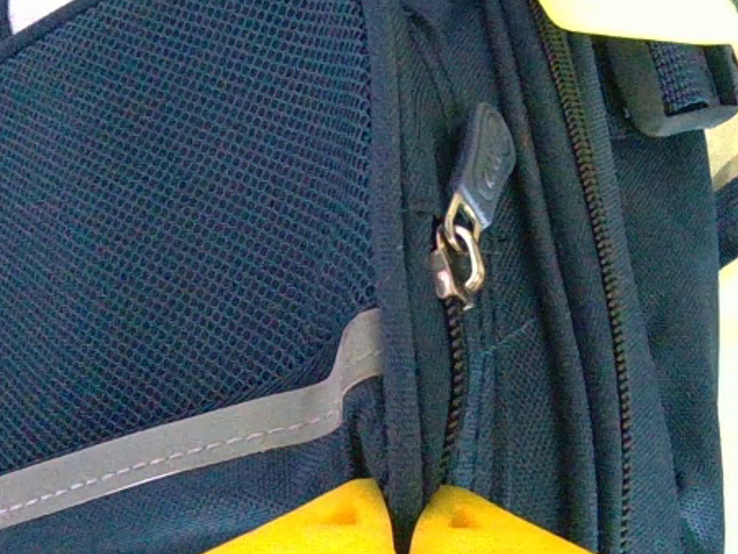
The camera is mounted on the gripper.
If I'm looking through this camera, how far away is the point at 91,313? 13.2 centimeters.
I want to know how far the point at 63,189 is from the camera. 14.0 centimeters.
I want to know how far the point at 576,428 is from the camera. 11.0 centimeters.
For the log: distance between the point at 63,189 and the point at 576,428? 11.5 centimeters.
